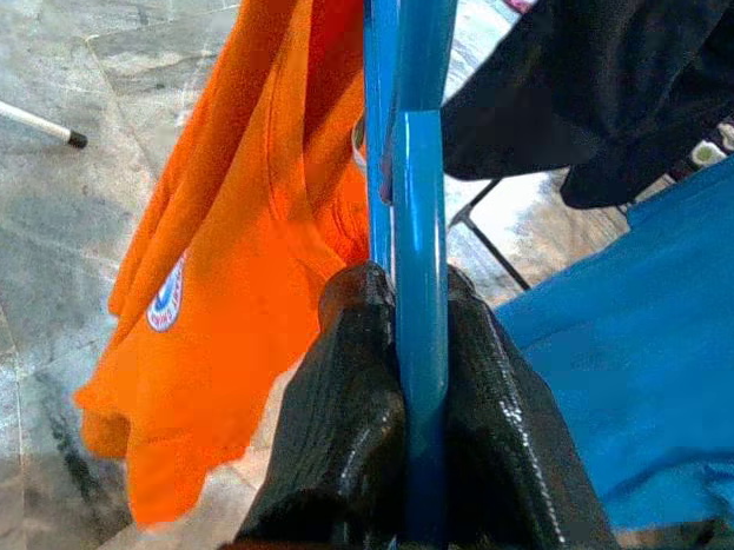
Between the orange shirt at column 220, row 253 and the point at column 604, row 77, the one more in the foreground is the orange shirt at column 220, row 253.
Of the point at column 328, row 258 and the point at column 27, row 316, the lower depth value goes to the point at column 328, row 258.
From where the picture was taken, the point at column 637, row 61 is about 50.8 cm away.
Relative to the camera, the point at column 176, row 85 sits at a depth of 110.3 cm.
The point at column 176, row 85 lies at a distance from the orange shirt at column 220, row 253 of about 105.9 cm.
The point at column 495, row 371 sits 6.1 cm from the camera.
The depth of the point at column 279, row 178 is 18.2 cm.
